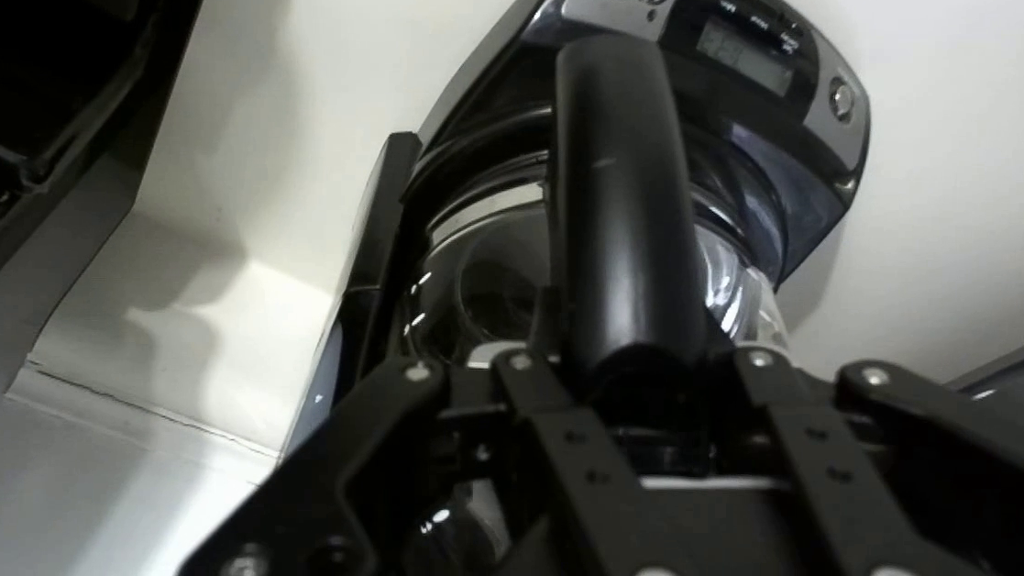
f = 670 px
1. Confirm or deny: the black handle is wider than 10 millimetres. Reply YES or NO.
YES
2. How much is the distance from the black handle near (620, 208) to the small display near (721, 43) in millimeters?
Approximately 120 millimetres
